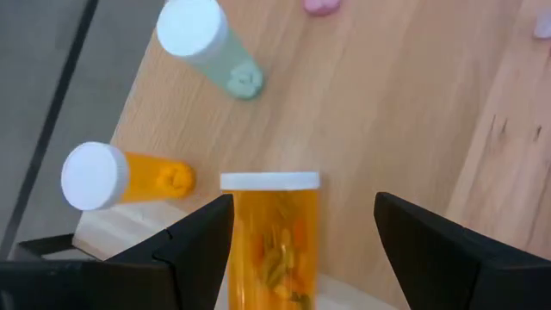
(1) In this photo, which way should my eyes move to go from the orange bottle @ (109, 176) to the pale green bottle @ (198, 39), left or right?
Solution: Right
(2) Compared with the pale green bottle @ (198, 39), which side edge of the frame is the orange bottle @ (109, 176) farther from, left or right?
Solution: Right
(3) Treating the picture as a map oriented with south at the top, which is further south: the pale green bottle @ (198, 39) or the orange bottle @ (109, 176)?
Solution: The pale green bottle
